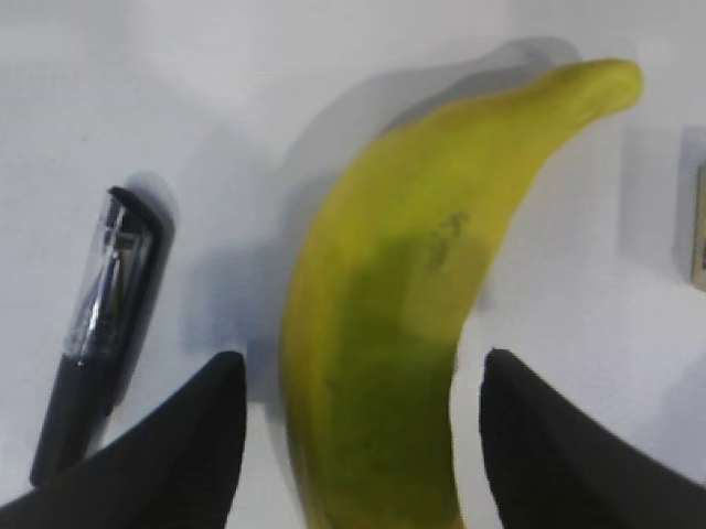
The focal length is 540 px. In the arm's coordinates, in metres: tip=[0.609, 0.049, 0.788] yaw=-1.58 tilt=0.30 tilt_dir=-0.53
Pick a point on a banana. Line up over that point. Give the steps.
Banana: at (405, 236)
Where the gripper would land: (363, 389)
Offset right in the image ≈ 0.004 m
Offset up in the image ≈ 0.036 m
Image right, in the arm's axes = (cos(yaw), sin(yaw)) = (cos(-1.58), sin(-1.58)) = (-0.009, -1.000)
Image up, in the arm's axes = (-sin(yaw), cos(yaw)) = (1.000, -0.009)
Move = offset right · image right + offset up · image up = 0.004 · (-0.009, -1.000) + 0.036 · (1.000, -0.009) = (0.036, -0.004) m
Target = tip + move = (0.609, 0.049) + (0.036, -0.004) = (0.645, 0.045) m
Distance to move = √(0.036² + (-0.004)²) = 0.036 m
Lined up before moving (within 0.02 m)? 0.036 ≥ 0.02, so no
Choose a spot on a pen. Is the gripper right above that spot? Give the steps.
Pen: at (128, 236)
Where the gripper would land: (363, 389)
Offset right in the image ≈ -0.049 m
Offset up in the image ≈ 0.034 m
Image right, in the arm's axes = (cos(yaw), sin(yaw)) = (cos(-1.58), sin(-1.58)) = (-0.009, -1.000)
Image up, in the arm's axes = (-sin(yaw), cos(yaw)) = (1.000, -0.009)
Move = offset right · image right + offset up · image up = -0.049 · (-0.009, -1.000) + 0.034 · (1.000, -0.009) = (0.034, 0.049) m
Target = tip + move = (0.609, 0.049) + (0.034, 0.049) = (0.643, 0.098) m
Distance to move = √(0.034² + 0.049²) = 0.060 m
Lined up (within 0.02 m)? 0.060 ≥ 0.02, so no
